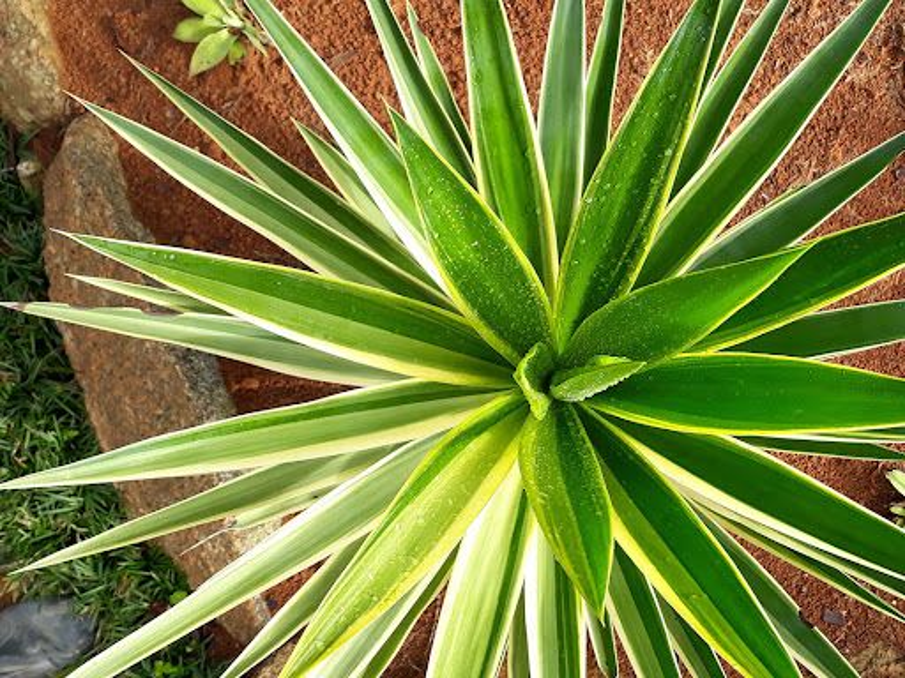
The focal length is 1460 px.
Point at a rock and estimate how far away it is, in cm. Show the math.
Position in the image: (133, 364)
Opposite edges: (66, 135), (235, 640)
Apparent size = √((235 - 66)² + (640 - 135)²) = 533 px
Physical size ≈ 60.4 cm
Depth = focal length · physical size / apparent size = 1460 · 60.4 / 533 = 165.4 cm
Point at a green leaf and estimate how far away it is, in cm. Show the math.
Position in the image: (324, 313)
Opposite edges: (76, 239), (508, 369)
Apparent size = √((508 - 76)² + (369 - 239)²) = 451 px
Physical size ≈ 31.7 cm
Depth = focal length · physical size / apparent size = 1460 · 31.7 / 451 = 102.6 cm
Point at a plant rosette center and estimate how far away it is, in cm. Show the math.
Position in the image: (568, 378)
Opposite edges: (518, 384), (642, 368)
Apparent size = √((642 - 518)² + (384 - 368)²) = 125 px
Physical size ≈ 8.3 cm
Depth = focal length · physical size / apparent size = 1460 · 8.3 / 125 = 96.9 cm
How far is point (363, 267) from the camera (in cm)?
118.6
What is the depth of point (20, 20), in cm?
161.0
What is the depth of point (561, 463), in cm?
100.1
